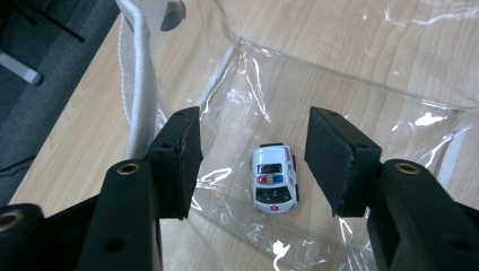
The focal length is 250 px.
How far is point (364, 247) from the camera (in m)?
0.212
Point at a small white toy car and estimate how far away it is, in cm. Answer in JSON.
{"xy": [273, 160], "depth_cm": 21.0}
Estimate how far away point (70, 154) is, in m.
0.319
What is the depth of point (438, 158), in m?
0.213
